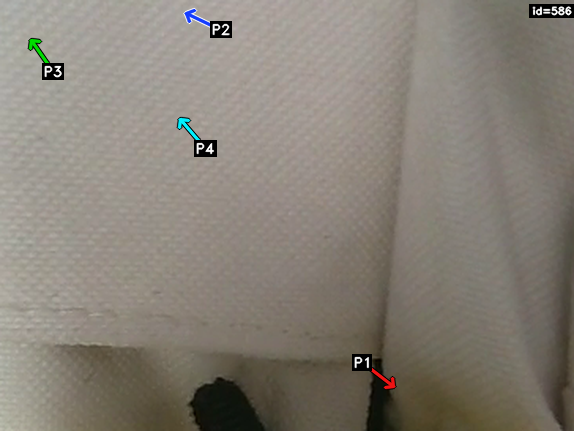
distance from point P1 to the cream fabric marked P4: 4.0 centimeters
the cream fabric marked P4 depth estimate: 7.0 centimeters
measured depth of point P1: 7.5 centimeters
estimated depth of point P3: 6.7 centimeters
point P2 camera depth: 6.9 centimeters
